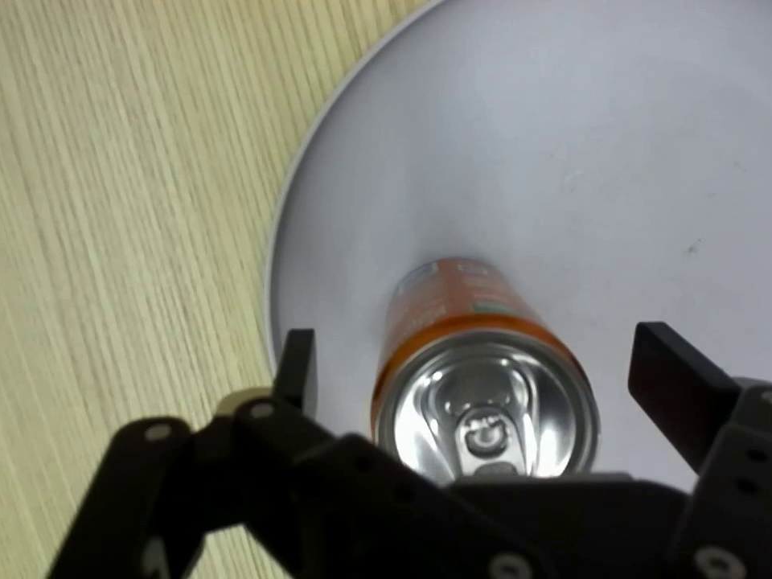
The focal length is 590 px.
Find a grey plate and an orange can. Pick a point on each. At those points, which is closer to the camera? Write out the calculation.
Grey plate: pixel (613, 145), depth: about 22.9 cm
Orange can: pixel (485, 411), depth: about 14.1 cm
Comparison: 14.1 < 22.9
Answer: orange can
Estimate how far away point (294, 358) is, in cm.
14.0
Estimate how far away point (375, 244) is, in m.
0.24
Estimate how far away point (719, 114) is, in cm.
22.5
